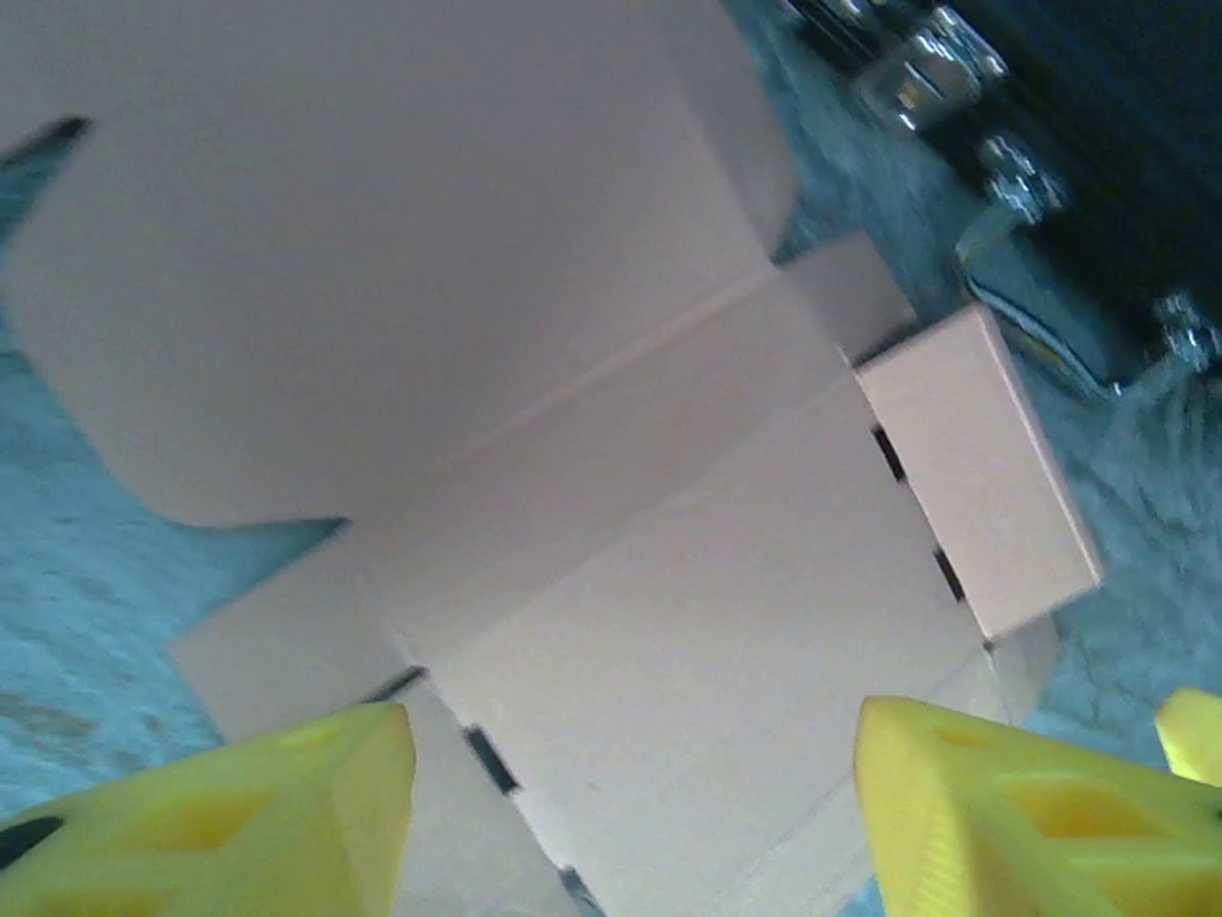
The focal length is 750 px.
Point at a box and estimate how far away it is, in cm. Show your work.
Position in the image: (417, 272)
Opposite edges: (105, 458), (1051, 458)
Size in the image = 1051 - 105 = 946 px
Physical size: about 25.8 cm
Depth = focal length * physical size / size in the image = 750 * 25.8 / 946 = 20.5 cm
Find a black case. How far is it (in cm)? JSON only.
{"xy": [1110, 90], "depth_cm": 21.0}
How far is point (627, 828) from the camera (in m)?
0.197
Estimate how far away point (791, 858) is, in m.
0.225
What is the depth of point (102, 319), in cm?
16.7
